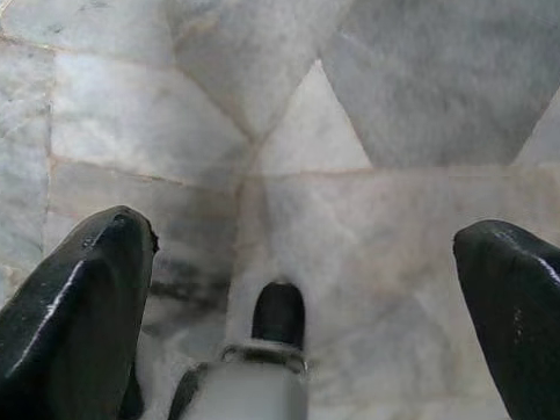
Query: Depth-wise, how much farther is the point at (278, 226) than the point at (143, 301)? (Unit: mm)
Result: 557
Query: How far do you reckon the point at (382, 382) is from the point at (143, 301)? (Unit: mm)
Result: 611
Query: Tell me the distance from the viewpoint to the point at (219, 59). (Unit: mm)
Result: 669
